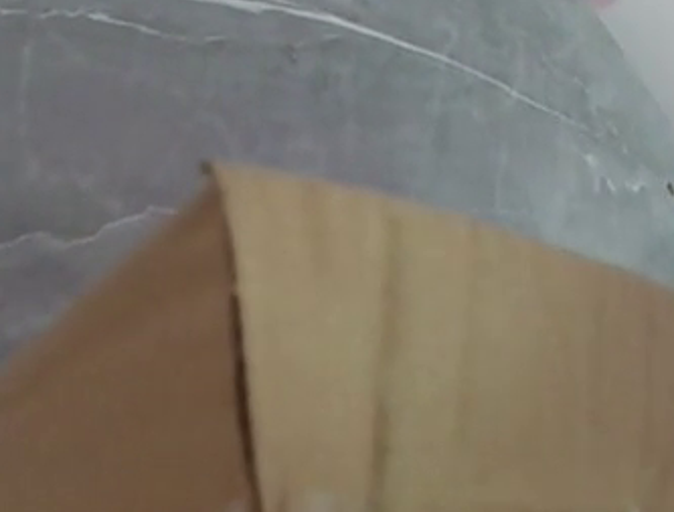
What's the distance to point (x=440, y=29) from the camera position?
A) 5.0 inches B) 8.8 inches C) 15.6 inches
C

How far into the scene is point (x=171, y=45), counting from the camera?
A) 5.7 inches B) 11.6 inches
B

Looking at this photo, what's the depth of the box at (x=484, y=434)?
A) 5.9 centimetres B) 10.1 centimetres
B

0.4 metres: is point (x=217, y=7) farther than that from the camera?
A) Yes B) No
B

